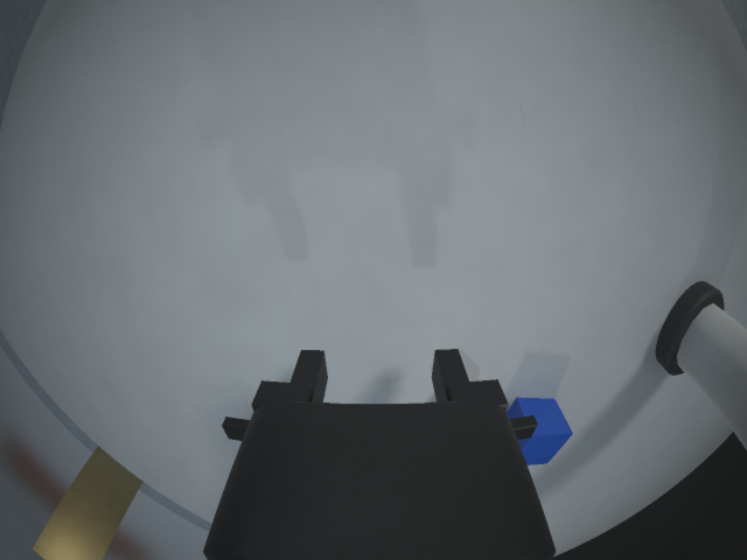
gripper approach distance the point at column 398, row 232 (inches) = 1.4
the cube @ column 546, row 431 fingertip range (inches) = 5.3
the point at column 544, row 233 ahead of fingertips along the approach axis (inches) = 1.3
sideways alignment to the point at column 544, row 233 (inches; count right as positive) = 3.6
